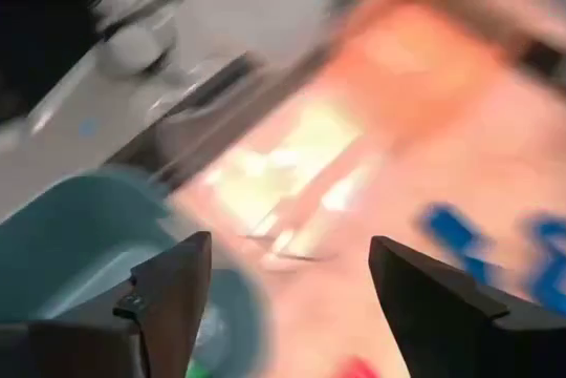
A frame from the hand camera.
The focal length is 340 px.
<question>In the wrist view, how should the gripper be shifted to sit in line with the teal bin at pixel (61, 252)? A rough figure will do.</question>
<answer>Left 7 in, then down 3 in.</answer>
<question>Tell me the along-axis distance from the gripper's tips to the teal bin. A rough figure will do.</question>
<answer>6 in.</answer>
